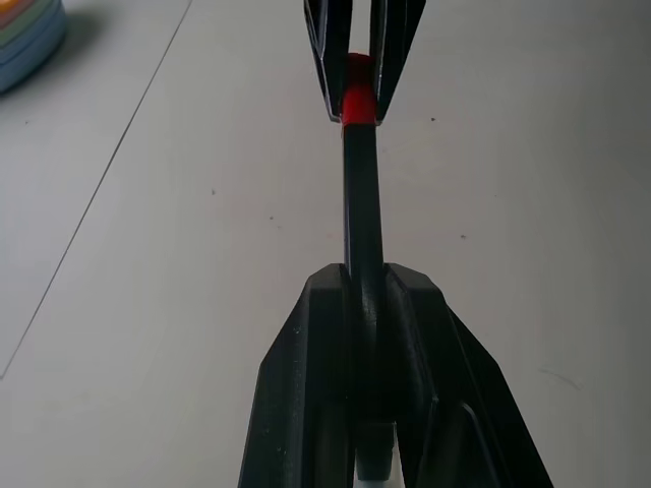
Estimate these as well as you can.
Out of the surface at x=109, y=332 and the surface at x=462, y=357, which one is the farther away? the surface at x=109, y=332
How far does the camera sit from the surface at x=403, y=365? 7.0 cm
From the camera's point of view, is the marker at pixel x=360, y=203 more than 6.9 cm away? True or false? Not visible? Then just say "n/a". true
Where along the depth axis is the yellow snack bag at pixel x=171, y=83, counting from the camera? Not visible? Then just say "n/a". n/a
